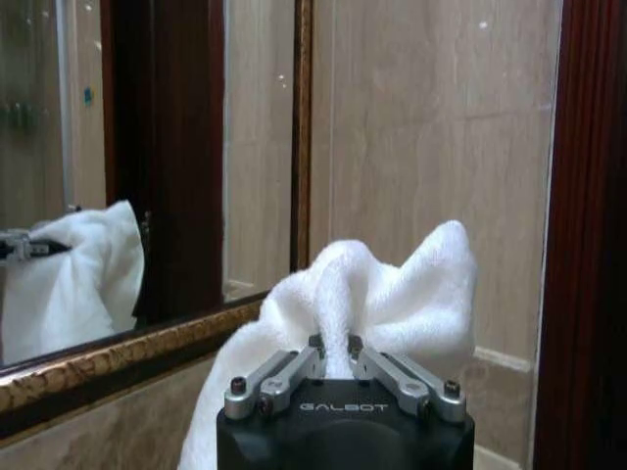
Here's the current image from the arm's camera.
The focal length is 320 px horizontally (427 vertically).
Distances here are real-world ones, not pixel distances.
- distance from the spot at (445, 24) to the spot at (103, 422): 67.6 centimetres
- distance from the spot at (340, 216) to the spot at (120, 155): 107.4 centimetres
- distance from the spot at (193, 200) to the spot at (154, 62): 50.2 centimetres
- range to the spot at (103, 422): 36.0 centimetres
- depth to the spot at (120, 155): 130.0 centimetres
